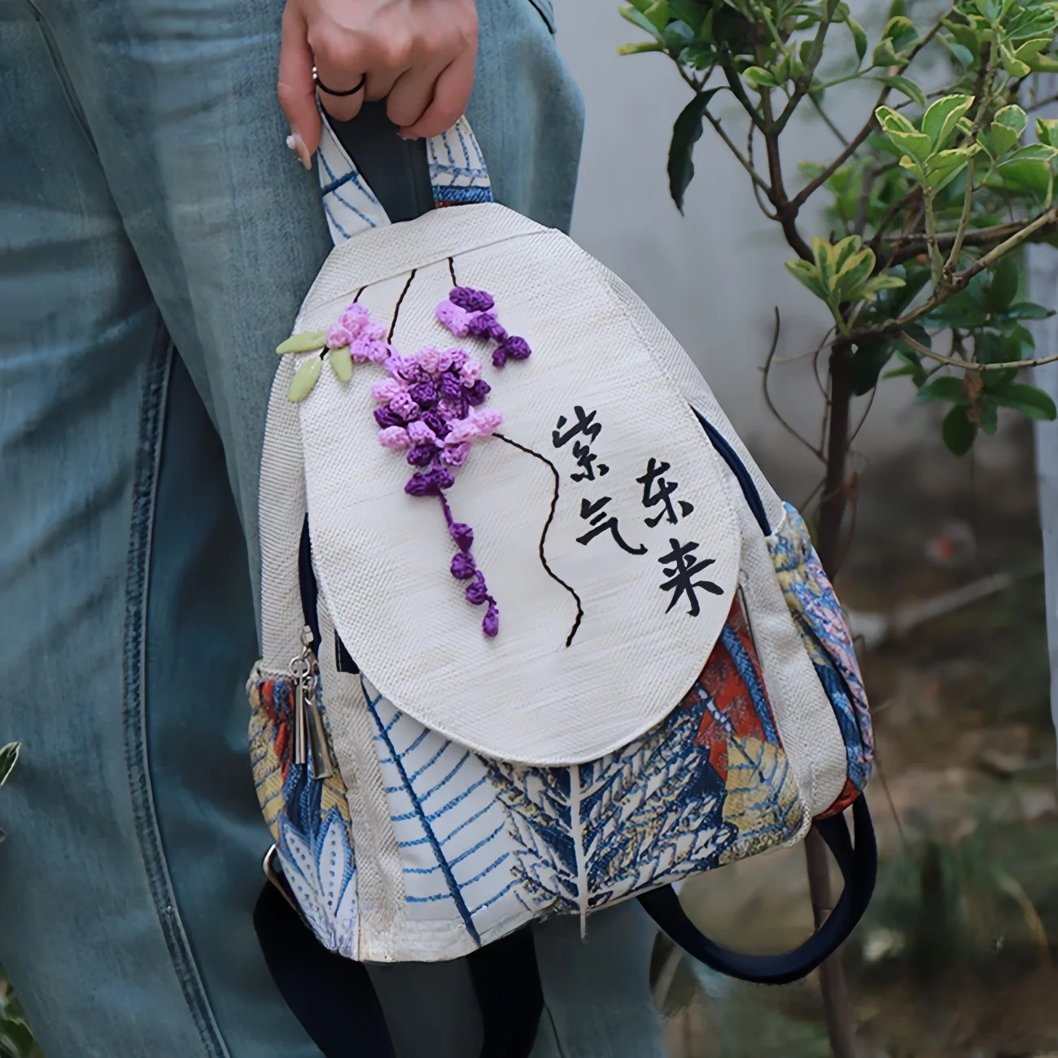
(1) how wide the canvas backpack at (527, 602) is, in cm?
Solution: 23.6 centimetres
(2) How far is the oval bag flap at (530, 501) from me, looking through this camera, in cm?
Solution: 74.1 centimetres
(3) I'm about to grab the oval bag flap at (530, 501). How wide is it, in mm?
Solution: 169 millimetres
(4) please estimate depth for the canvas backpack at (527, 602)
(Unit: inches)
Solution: 29.1 inches
